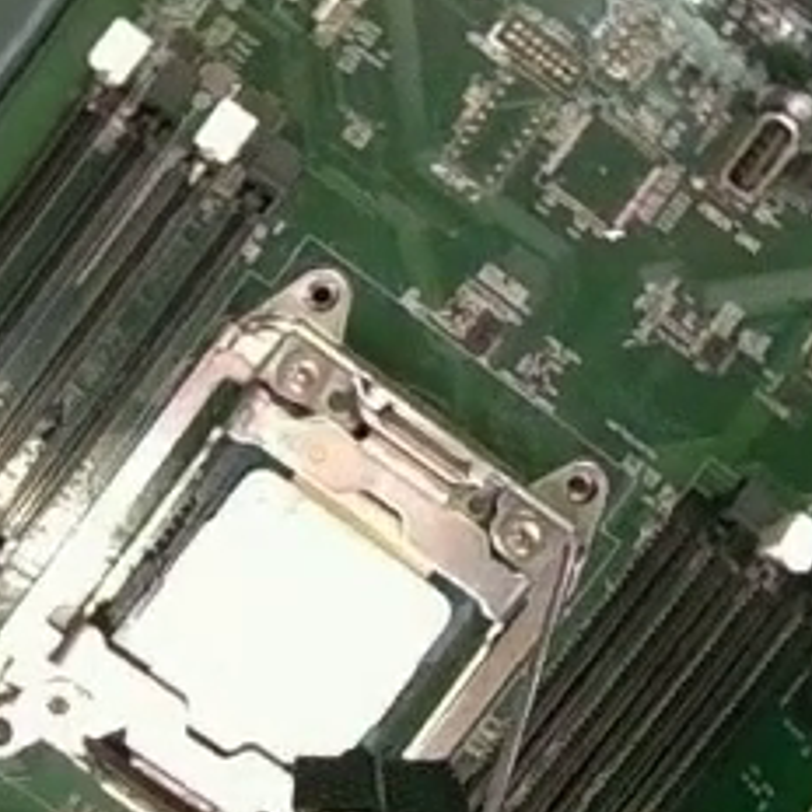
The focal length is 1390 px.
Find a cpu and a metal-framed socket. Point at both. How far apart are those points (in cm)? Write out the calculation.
Cpu: pixel (281, 603), depth ≈ 23.4 cm
Metal-framed socket: pixel (509, 533), depth ≈ 23.6 cm
Difference in the image plane ≈ 4.0 cm
Depth difference = 23.6 - 23.4 = 0.2 cm
Straight-line distance = √(difference in the image plane² + depth difference²) = √(4.0² + 0.2²) = 4.0 cm
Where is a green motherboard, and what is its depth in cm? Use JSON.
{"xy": [649, 166], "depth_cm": 24.0}
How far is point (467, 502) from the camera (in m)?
0.241
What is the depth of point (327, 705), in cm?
23.7
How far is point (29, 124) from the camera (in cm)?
23.5
